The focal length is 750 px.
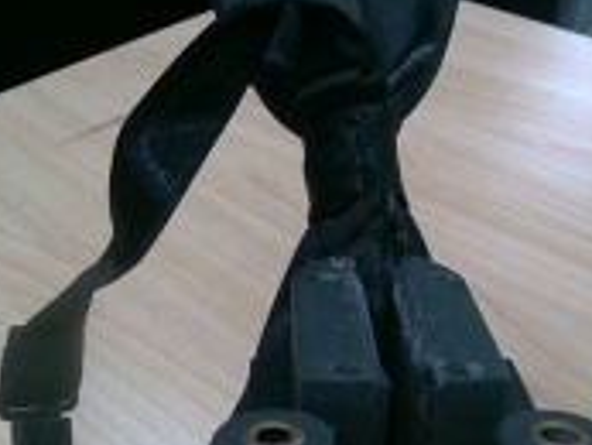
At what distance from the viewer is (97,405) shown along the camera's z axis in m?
0.24

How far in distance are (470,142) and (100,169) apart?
176mm

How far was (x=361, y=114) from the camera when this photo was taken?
0.387ft

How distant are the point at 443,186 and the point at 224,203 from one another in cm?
9.8

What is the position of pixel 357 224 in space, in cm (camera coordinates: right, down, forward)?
(0.9, 0.0, 11.3)

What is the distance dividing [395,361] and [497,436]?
0.064 feet

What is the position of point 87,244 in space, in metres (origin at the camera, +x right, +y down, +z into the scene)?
(-0.085, 0.009, 0.306)

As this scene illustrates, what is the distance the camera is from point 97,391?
243 millimetres

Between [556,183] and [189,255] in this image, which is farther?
[556,183]

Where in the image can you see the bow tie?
(343, 63)

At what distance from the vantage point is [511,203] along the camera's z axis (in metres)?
0.32

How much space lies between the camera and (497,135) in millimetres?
367

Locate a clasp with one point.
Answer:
[39, 395]

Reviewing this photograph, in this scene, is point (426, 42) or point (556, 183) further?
point (556, 183)

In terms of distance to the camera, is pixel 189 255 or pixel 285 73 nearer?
pixel 285 73

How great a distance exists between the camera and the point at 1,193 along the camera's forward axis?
0.34m

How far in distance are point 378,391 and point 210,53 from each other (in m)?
0.06

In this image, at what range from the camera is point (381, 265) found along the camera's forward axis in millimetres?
108

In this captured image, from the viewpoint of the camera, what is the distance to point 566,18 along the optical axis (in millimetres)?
1439
